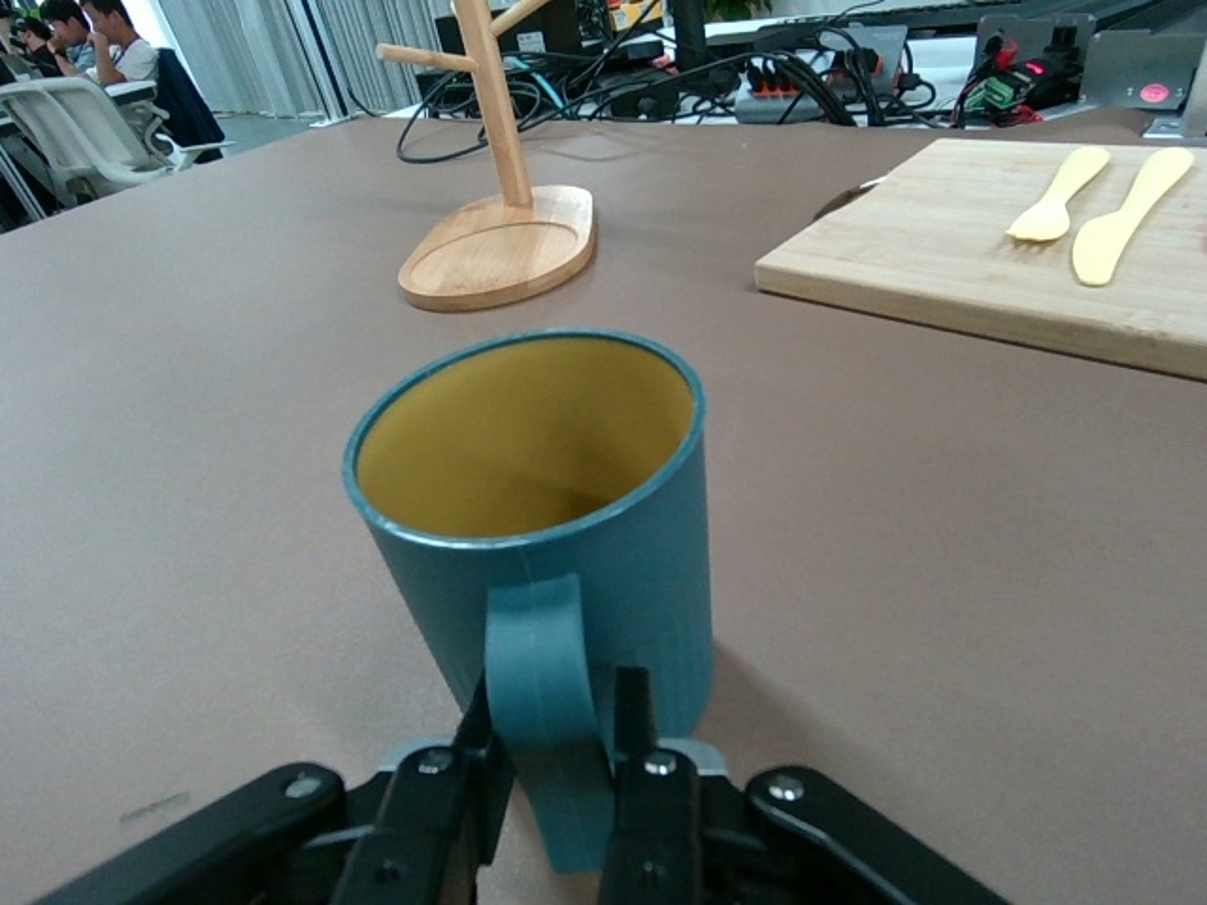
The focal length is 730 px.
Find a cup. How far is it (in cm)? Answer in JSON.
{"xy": [525, 476], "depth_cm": 20.8}
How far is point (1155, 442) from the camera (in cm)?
26.5
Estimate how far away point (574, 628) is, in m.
0.13
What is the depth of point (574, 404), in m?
0.20
